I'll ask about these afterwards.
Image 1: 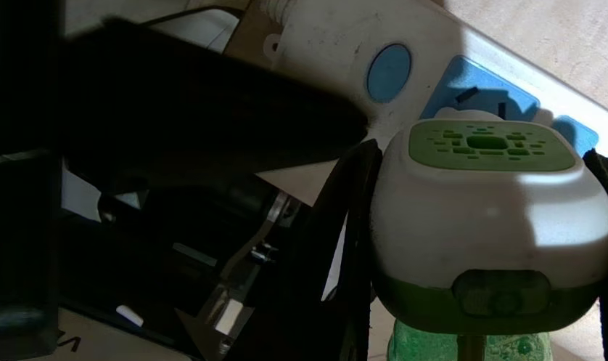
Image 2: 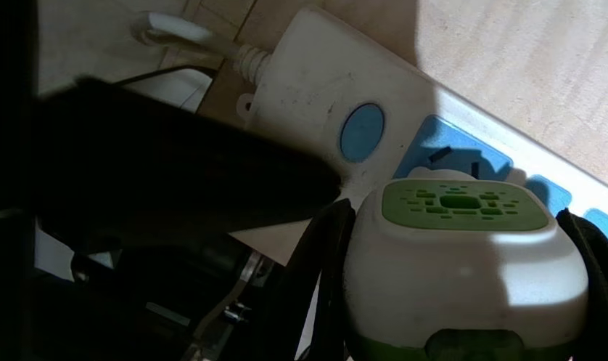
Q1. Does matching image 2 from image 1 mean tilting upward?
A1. yes

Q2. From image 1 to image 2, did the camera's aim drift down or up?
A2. up

